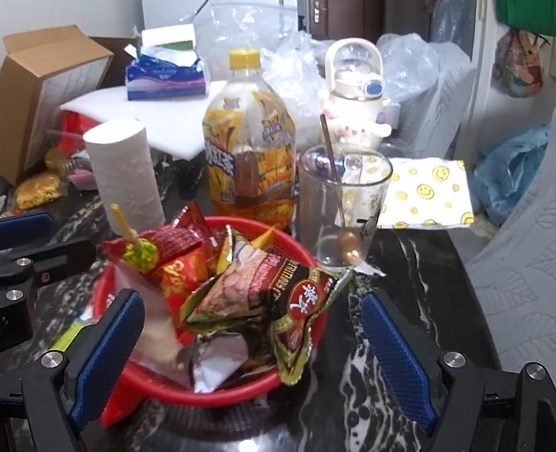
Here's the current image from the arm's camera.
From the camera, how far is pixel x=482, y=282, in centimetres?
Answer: 48.3 centimetres
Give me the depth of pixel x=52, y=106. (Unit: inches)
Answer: 16.1 inches
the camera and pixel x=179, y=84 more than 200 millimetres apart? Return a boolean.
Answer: true
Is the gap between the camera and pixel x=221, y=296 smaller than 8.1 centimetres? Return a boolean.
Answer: false
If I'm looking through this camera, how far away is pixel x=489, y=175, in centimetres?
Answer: 130.7 centimetres
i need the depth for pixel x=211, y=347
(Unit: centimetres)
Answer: 19.1 centimetres
